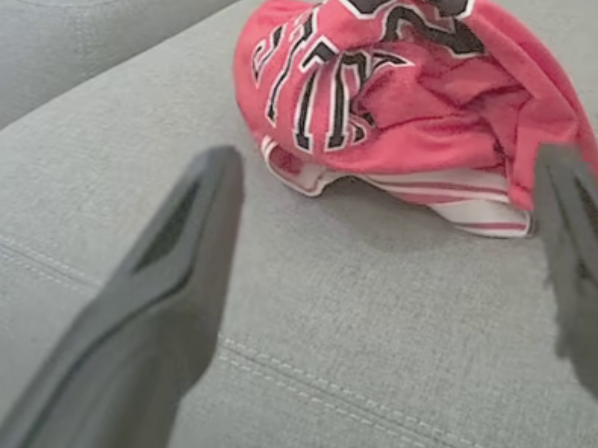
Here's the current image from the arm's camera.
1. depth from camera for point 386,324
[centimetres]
39.5
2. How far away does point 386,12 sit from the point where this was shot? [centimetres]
36.5
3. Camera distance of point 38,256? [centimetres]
47.1
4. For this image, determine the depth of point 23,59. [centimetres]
80.5
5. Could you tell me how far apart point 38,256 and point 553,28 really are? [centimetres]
45.7
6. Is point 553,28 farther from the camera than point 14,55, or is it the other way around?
point 14,55
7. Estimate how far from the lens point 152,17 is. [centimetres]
80.3
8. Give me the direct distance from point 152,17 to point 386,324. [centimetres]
53.3
